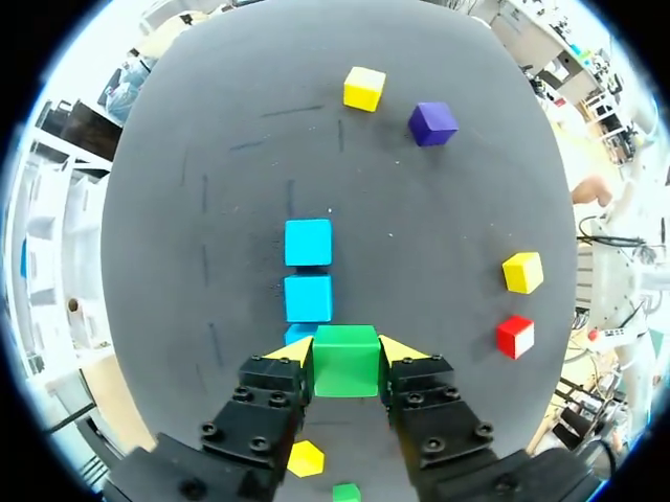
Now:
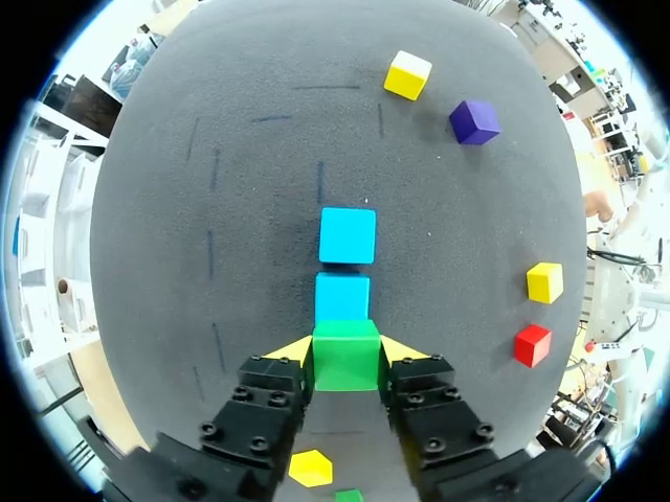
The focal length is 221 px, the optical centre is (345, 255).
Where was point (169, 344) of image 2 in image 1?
[174, 347]
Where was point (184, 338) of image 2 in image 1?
[187, 340]
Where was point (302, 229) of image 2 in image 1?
[276, 239]
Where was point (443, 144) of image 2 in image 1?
[402, 149]
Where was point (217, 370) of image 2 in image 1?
[215, 368]
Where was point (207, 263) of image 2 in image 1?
[203, 274]
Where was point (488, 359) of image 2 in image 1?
[469, 351]
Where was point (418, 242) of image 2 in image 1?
[381, 243]
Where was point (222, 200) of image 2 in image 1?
[211, 220]
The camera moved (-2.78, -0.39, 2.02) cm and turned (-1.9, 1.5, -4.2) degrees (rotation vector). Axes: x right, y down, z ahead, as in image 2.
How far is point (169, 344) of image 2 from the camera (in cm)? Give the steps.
Match in image 1: (174, 347)
Lens distortion: too large to triangulate
Depth by eye ≈ 14.0 cm
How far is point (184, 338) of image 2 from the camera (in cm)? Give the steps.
Match in image 1: (187, 340)
Lens distortion: too large to triangulate
Depth by eye ≈ 14.2 cm
